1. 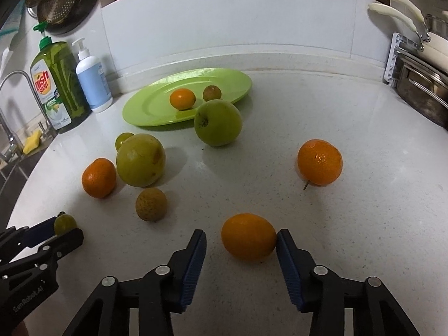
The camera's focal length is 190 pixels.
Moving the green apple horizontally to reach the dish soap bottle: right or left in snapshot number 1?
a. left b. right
a
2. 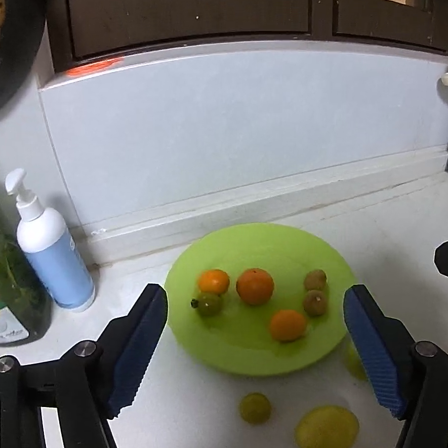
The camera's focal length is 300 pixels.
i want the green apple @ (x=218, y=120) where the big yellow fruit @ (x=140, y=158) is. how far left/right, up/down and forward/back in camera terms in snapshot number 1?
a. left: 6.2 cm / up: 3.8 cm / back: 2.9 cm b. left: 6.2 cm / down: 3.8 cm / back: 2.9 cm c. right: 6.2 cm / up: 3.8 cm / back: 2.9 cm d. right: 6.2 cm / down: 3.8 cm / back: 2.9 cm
b
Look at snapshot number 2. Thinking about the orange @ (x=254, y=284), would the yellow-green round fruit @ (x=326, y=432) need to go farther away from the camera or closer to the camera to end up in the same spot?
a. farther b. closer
a
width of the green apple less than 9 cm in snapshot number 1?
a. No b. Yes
b
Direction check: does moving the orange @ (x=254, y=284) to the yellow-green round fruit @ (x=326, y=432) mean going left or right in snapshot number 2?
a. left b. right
b
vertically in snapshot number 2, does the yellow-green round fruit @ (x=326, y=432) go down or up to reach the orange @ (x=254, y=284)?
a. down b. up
b
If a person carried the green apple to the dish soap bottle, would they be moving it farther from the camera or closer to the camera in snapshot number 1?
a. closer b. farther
b
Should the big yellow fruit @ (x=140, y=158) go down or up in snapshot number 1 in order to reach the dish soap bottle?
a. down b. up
b
